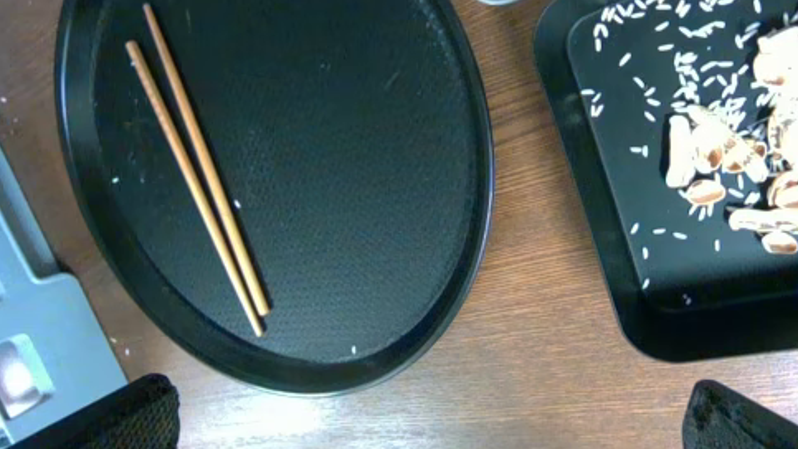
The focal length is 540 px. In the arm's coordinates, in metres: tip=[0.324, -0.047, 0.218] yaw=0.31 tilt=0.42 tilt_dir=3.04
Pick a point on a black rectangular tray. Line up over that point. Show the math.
Black rectangular tray: pixel (727, 302)
Spot straight below the gripper: (579, 184)
Gap right in the picture ≈ 0.078 m
Gap up in the picture ≈ -0.063 m
Picture right, in the arm's axes = (cos(yaw), sin(yaw)) = (cos(0.31), sin(0.31)) = (0.952, 0.305)
Picture up, in the arm's axes = (-sin(yaw), cos(yaw)) = (-0.305, 0.952)
Move = gap right × picture right + gap up × picture up = 0.078 × (0.952, 0.305) + (-0.063) × (-0.305, 0.952) = (0.093, -0.036) m
Goal = tip + move = (0.324, -0.047) + (0.093, -0.036) = (0.417, -0.083) m
Distance to move = √(0.093² + (-0.036)²) = 0.100 m
Lined up before moving (within 0.02 m)? 0.100 ≥ 0.02, so no
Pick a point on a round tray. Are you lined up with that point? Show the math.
Round tray: pixel (327, 68)
Spot straight below the gripper: (579, 184)
Gap right in the picture ≈ -0.163 m
Gap up in the picture ≈ 0.056 m
Picture right, in the arm's axes = (cos(yaw), sin(yaw)) = (cos(0.31), sin(0.31)) = (0.952, 0.305)
Picture up, in the arm's axes = (-sin(yaw), cos(yaw)) = (-0.305, 0.952)
Move = gap right × picture right + gap up × picture up = -0.163 × (0.952, 0.305) + 0.056 × (-0.305, 0.952) = (-0.172, 0.004) m
Goal = tip + move = (0.324, -0.047) + (-0.172, 0.004) = (0.152, -0.043) m
Distance to move = √((-0.172)² + 0.004²) = 0.172 m
Lined up (within 0.02 m)? 0.172 ≥ 0.02, so no
